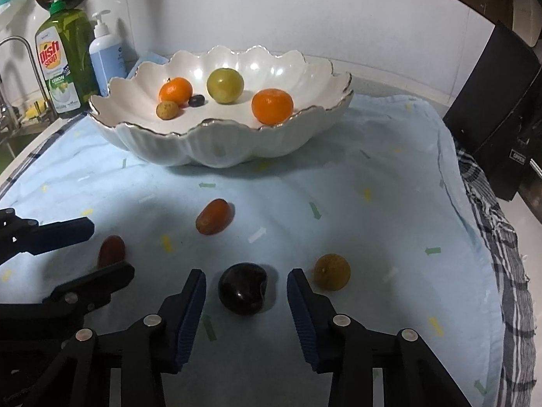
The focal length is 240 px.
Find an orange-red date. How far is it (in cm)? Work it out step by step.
Position in the image: (215, 216)
Edge pixels: (200, 233), (229, 203)
Size in pixels = √((229 − 200)² + (233 − 203)²) = 42 px
Physical size ≈ 3.0 cm
Depth = focal length × physical size ÷ size in pixels = 240 × 3.0 ÷ 42 = 17.1 cm
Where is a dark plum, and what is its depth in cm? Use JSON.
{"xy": [243, 288], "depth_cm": 11.9}
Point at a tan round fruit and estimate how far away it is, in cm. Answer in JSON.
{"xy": [331, 271], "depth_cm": 12.7}
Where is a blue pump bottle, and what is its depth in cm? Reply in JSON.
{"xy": [104, 51], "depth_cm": 29.2}
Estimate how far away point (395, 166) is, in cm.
21.2
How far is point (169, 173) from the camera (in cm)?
21.0
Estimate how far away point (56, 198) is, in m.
0.20
